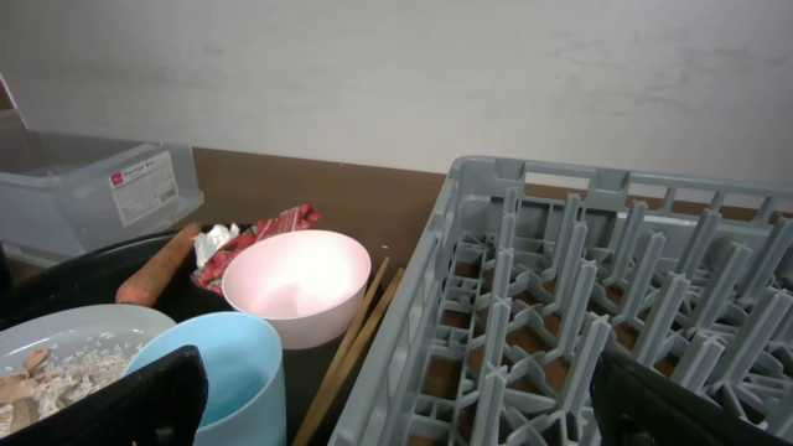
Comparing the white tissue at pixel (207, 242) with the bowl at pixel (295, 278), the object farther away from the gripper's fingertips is the white tissue.
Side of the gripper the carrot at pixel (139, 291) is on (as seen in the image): left
